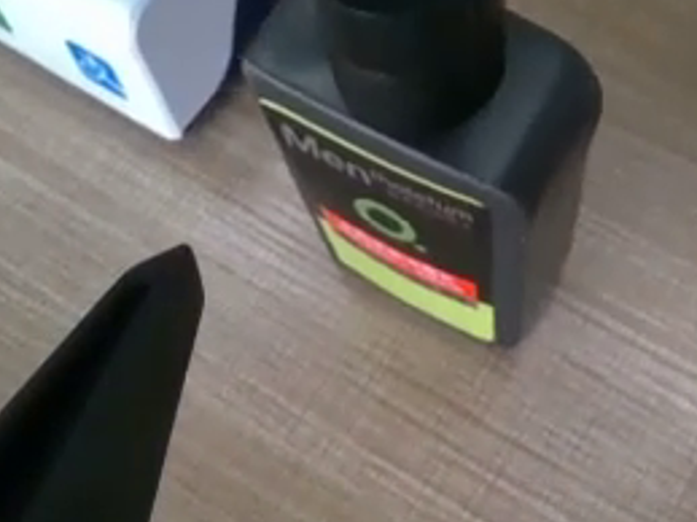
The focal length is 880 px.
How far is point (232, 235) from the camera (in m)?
0.262
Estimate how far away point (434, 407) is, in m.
0.247
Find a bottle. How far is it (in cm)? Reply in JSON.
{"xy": [429, 100], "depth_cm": 15.2}
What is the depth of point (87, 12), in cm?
22.5
